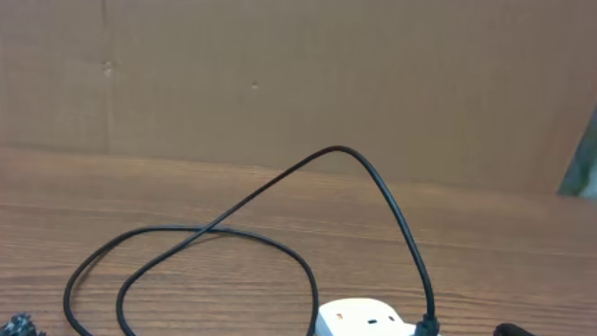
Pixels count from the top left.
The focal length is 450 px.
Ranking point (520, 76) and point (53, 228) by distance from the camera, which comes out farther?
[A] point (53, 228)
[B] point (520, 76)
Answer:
B
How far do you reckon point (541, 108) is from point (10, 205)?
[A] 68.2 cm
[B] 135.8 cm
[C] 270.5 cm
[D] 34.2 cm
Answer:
A
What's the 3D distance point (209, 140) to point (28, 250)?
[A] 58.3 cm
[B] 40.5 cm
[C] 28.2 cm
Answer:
C
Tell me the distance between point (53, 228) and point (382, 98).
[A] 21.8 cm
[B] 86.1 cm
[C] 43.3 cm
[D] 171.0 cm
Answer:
C
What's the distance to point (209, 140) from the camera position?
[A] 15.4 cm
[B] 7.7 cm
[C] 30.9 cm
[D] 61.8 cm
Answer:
D
